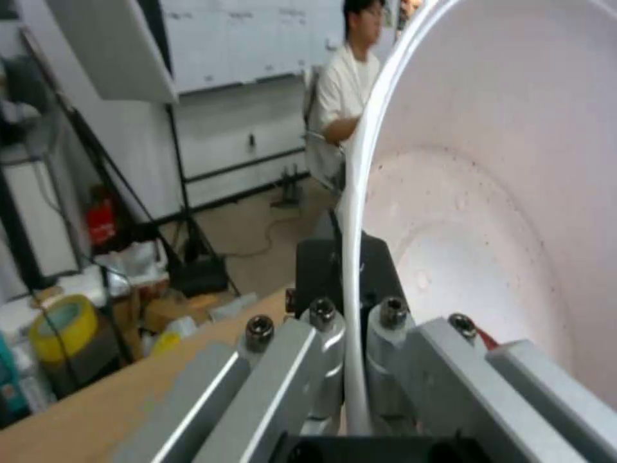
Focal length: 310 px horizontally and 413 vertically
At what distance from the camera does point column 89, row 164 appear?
2.15 m
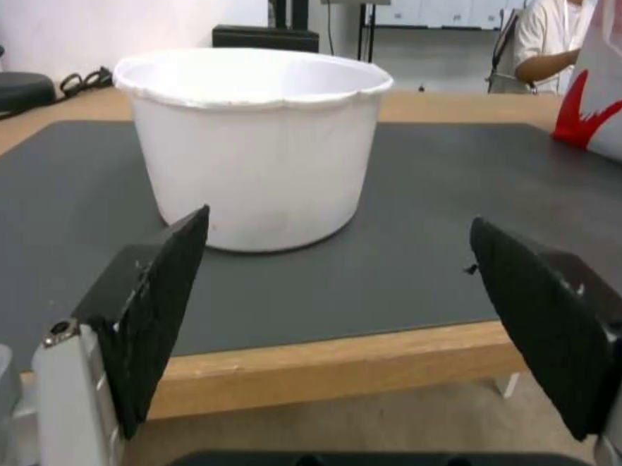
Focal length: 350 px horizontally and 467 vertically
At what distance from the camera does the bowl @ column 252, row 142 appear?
0.23 m
